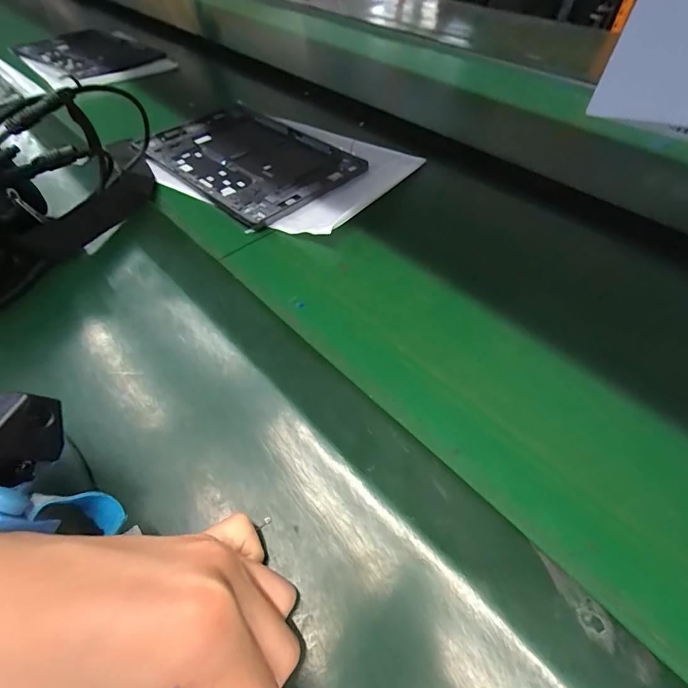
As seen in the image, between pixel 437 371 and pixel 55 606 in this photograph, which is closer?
pixel 55 606

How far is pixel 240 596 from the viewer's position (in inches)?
6.29

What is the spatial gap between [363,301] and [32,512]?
24.5 centimetres

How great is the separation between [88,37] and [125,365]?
2.613 ft

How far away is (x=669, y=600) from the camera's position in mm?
199

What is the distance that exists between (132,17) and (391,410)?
1.12 metres

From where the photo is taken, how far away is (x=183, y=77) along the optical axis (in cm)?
70.1

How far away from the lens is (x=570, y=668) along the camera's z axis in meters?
0.18

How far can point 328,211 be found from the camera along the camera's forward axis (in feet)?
1.35

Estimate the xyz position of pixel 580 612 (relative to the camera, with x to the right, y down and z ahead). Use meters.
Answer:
(0.111, 0.126, 0.188)

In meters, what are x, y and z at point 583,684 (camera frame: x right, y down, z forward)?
(0.104, 0.147, 0.173)

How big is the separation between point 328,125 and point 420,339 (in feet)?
1.25

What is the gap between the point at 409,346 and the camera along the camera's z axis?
30.5 cm

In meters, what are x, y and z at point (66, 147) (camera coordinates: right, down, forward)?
(-0.203, -0.144, 0.293)

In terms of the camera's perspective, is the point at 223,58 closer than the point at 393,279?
No

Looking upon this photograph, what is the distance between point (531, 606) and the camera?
19.0 centimetres

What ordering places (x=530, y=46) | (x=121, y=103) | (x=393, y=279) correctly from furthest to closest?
(x=530, y=46)
(x=121, y=103)
(x=393, y=279)

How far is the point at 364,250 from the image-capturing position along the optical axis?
0.39 meters

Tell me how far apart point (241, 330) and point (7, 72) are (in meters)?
0.76

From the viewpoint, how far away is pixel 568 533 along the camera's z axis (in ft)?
0.72

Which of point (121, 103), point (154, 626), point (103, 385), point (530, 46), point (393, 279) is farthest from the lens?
point (530, 46)

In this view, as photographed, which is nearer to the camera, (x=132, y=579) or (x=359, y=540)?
(x=132, y=579)
